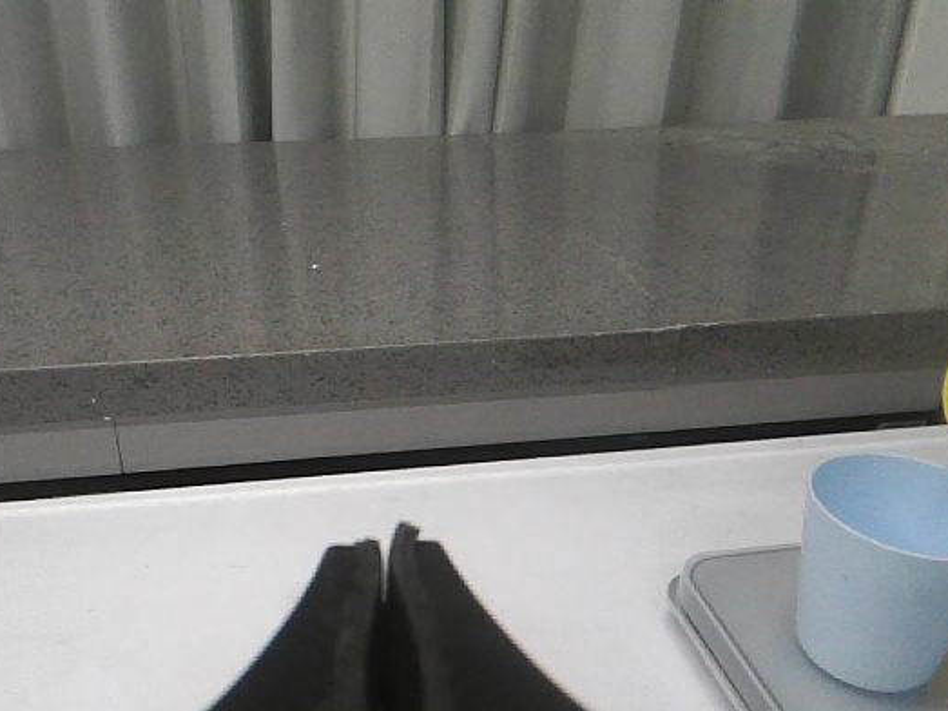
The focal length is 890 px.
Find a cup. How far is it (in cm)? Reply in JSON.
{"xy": [878, 606], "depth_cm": 35.7}
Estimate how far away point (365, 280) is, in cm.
67.2
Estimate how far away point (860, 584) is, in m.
0.358
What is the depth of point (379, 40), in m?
1.059
